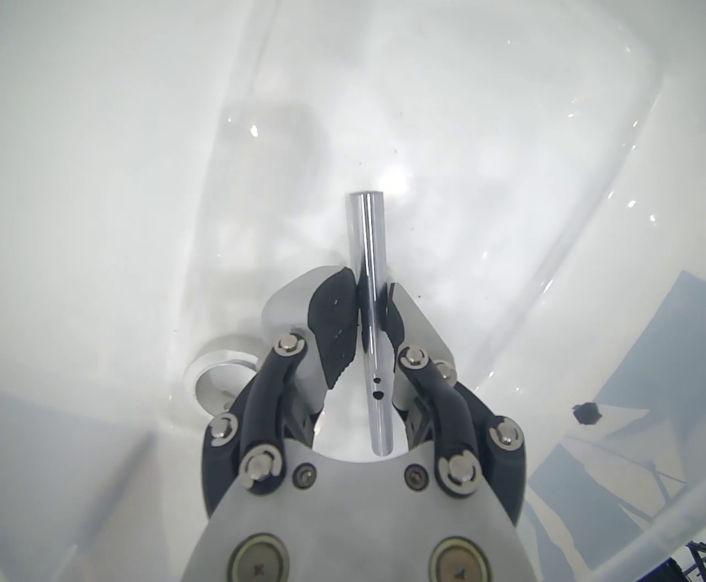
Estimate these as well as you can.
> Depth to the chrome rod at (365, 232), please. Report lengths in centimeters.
The camera is 11.9 centimeters from the chrome rod at (365, 232).
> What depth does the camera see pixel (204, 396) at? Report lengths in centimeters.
Roughly 14.4 centimeters from the viewpoint.
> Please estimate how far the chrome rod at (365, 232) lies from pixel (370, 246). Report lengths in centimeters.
0.6 centimeters or so.
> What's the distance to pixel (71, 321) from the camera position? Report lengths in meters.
Around 0.126 meters.
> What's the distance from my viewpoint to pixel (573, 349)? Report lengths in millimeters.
Maybe 154 millimeters.
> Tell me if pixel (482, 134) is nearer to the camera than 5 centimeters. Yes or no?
no
